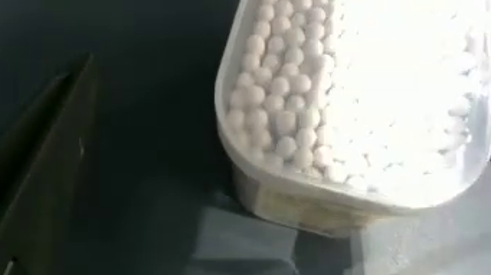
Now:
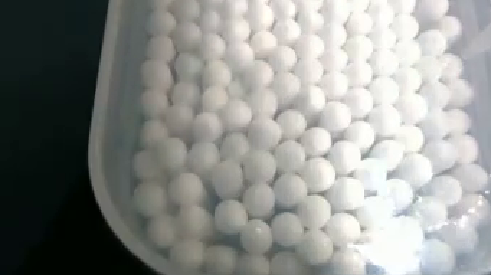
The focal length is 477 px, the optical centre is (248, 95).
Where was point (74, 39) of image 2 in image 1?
[146, 57]
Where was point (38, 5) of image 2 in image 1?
[112, 17]
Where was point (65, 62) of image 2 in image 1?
[137, 79]
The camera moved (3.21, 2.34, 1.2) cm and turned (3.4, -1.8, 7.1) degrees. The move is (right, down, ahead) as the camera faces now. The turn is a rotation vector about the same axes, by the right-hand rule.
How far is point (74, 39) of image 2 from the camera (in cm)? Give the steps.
Same point in image 1: (146, 57)
Lens distortion: small
Without the rotation = (146, 57) rotated by (-3.4, 1.8, -7.1) degrees = (160, 97)
Shift in x = 160 - 74 = 86 px
Pixels from centre = 160 - 248 = -88 px
Depth = (focal length × move right - pixels from centre × move ahead) / shift = (477 × 3.21 - (-88) × 1.2) / 86 = (1531.17 - (-105.6)) / 86 = 1636.77 / 86 = 19.0 cm
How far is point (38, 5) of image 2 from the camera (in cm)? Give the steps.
Same point in image 1: (112, 17)
Lens distortion: small
Without the rotation = (112, 17) rotated by (-3.4, 1.8, -7.1) degrees = (122, 62)
Shift in x = 122 - 38 = 84 px
Pixels from centre = 122 - 248 = -126 px
Depth = (focal length × move right - pixels from centre × move ahead) / shift = (477 × 3.21 - (-126) × 1.2) / 84 = (1531.17 - (-151.2)) / 84 = 1682.37 / 84 = 20.0 cm
